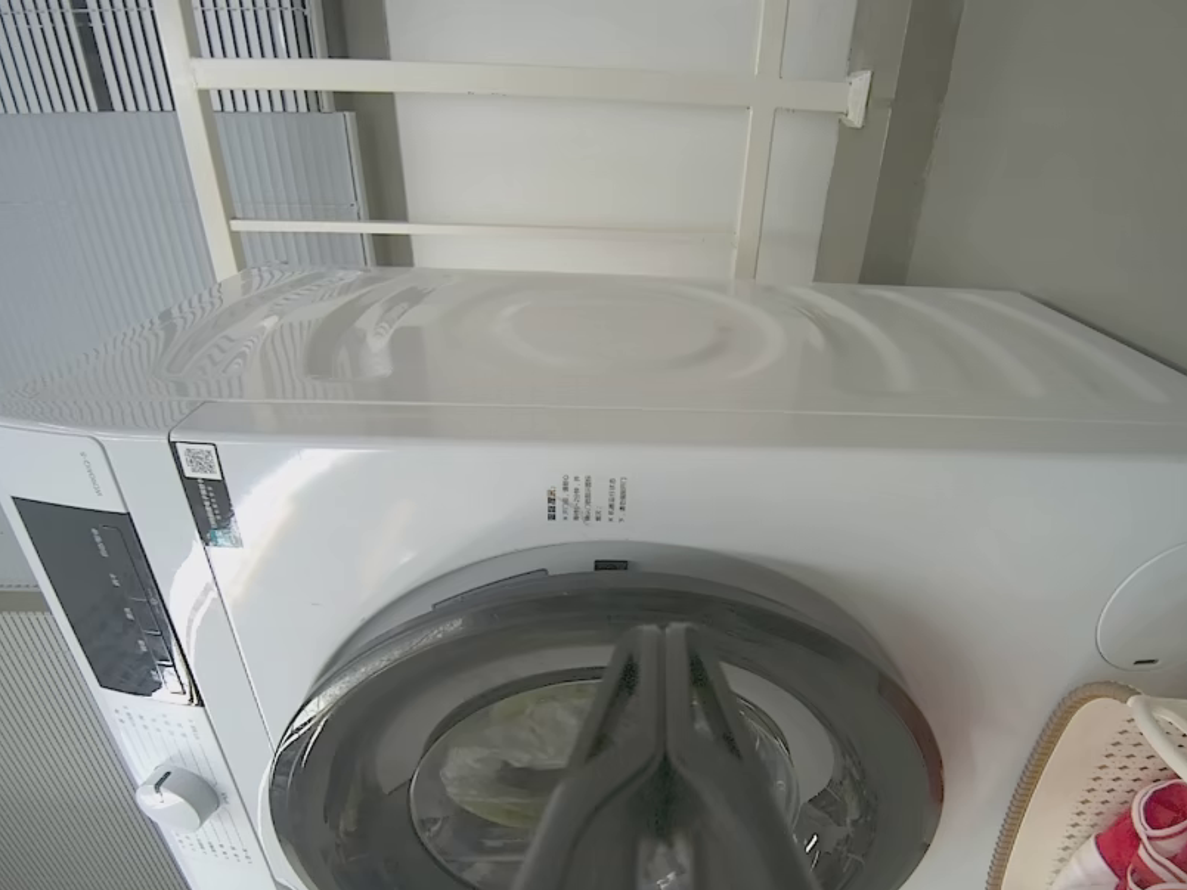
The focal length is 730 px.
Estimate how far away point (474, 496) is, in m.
0.391
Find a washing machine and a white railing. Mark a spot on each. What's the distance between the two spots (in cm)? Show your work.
Washing machine: at (383, 477), depth ~ 38.7 cm
White railing: at (769, 93), depth ~ 93.8 cm
Gap in the image plane ~ 61.9 cm
Depth gap = 93.8 - 38.7 = 55.1 cm
Distance = sqrt(gap in the image plane**2 + depth gap**2) = sqrt(61.9**2 + 55.1**2) = 82.9 cm
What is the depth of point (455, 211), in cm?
104.8
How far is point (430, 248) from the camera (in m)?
1.069
